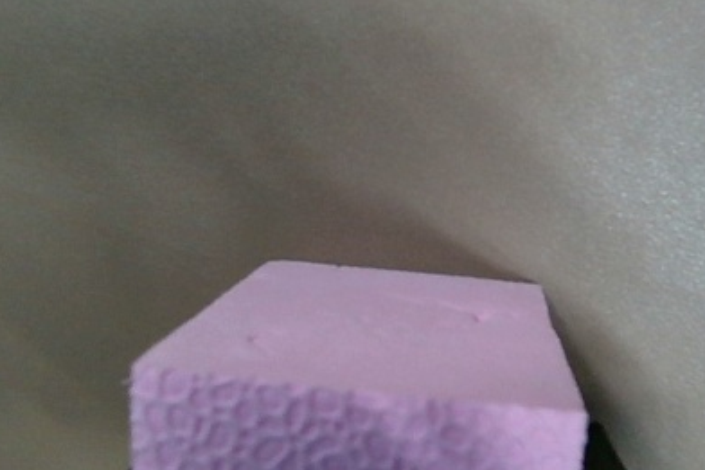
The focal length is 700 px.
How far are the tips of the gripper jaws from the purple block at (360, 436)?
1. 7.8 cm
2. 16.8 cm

1

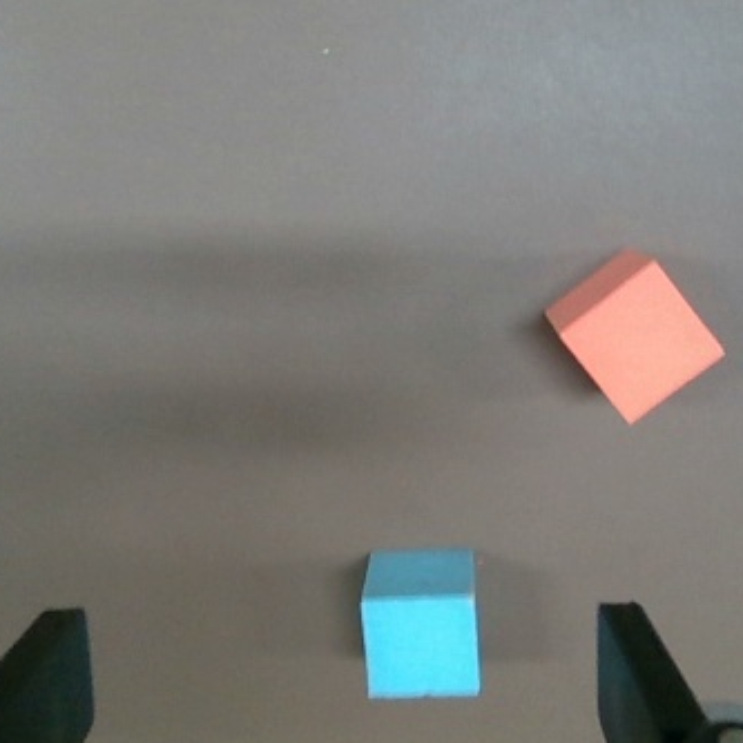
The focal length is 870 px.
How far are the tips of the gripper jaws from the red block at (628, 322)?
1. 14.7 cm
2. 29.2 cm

2

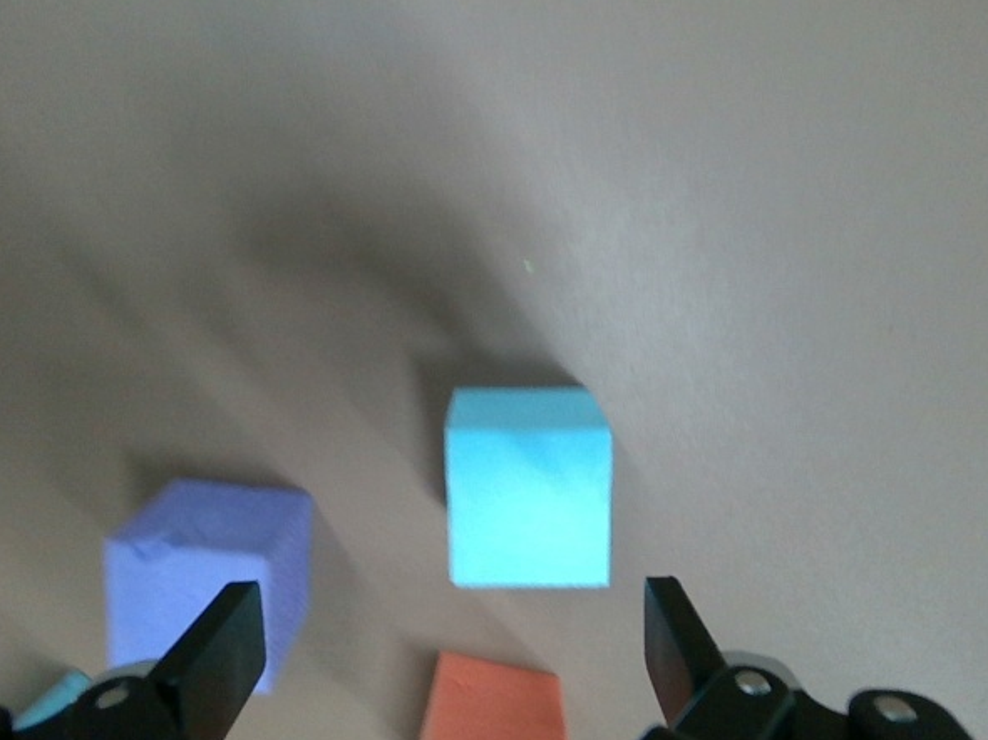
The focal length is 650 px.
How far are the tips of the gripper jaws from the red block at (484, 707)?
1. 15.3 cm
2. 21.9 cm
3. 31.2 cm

1

